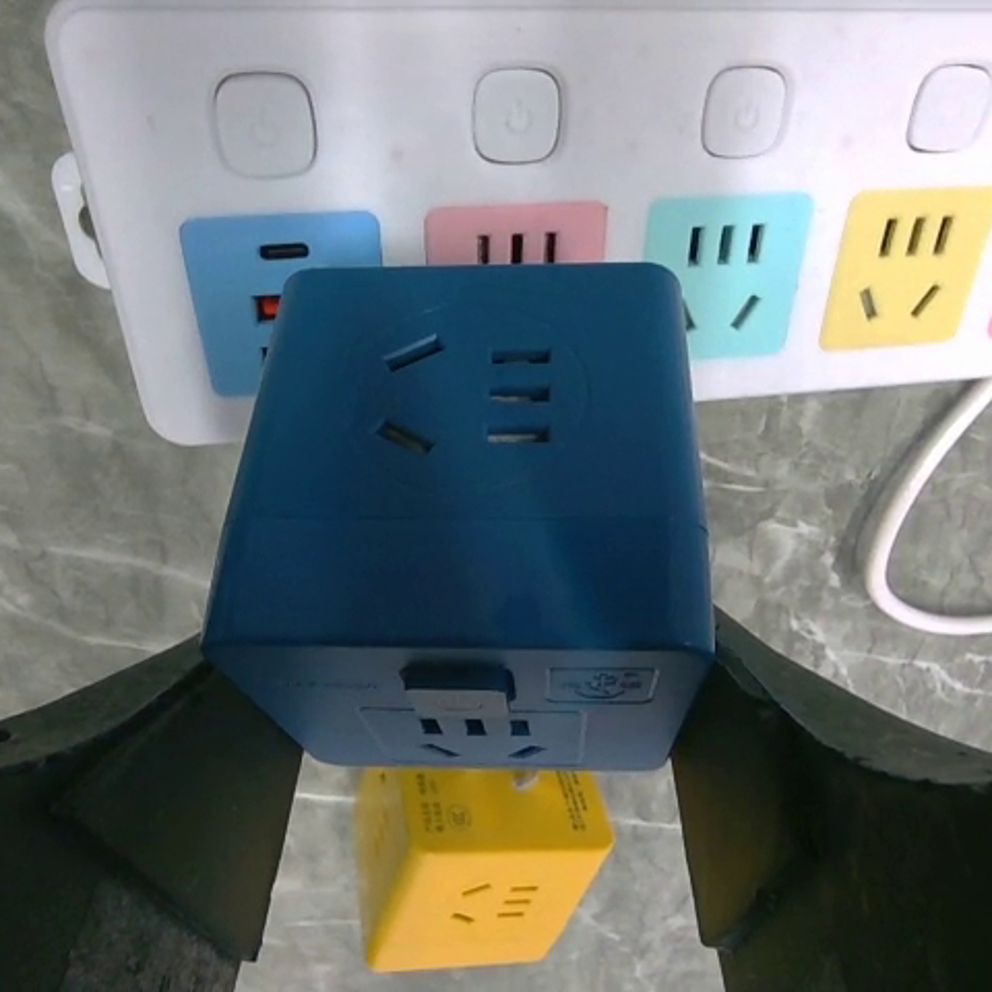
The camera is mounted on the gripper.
Operator: What's the range from the camera to the yellow cube adapter located at 480,862? (Unit: inches) Digits only.
Robot: 8.3
Operator: Would a ruler show the blue cube plug as wider than 3.4 inches? Write 1 for yes and 0 for no.
Robot: 0
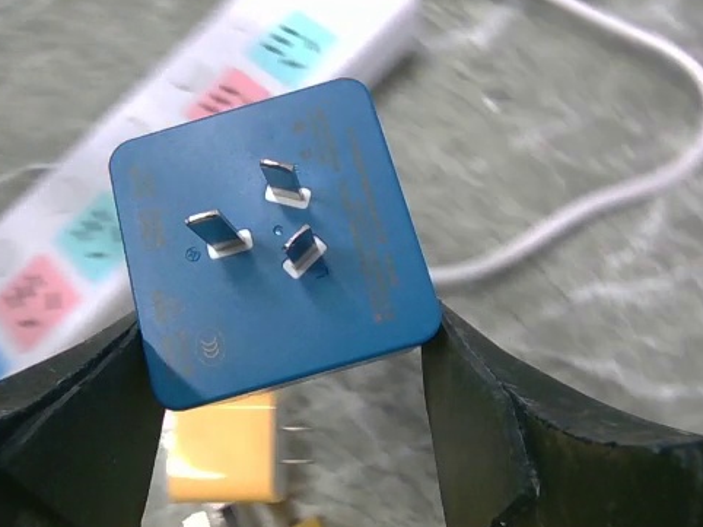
Operator: What's the range from the camera to the plug located at 263,291? (Unit: inches) Digits only.
Robot: 4.5
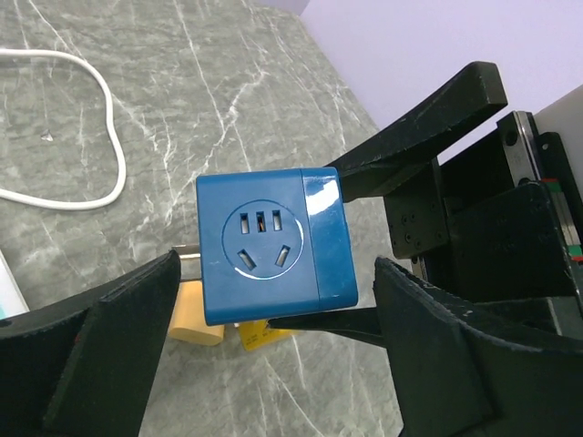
Operator: What's the range from the camera to the blue cube plug? (Unit: inches) Digits only.
Robot: 5.4
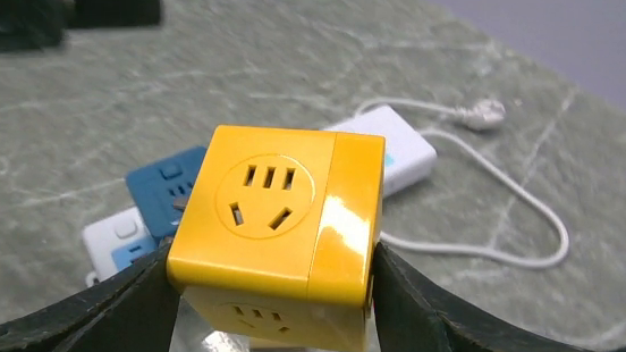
Operator: What's the range from the camera to the yellow cube plug located at 271,253? (Unit: inches) Digits only.
Robot: 5.0
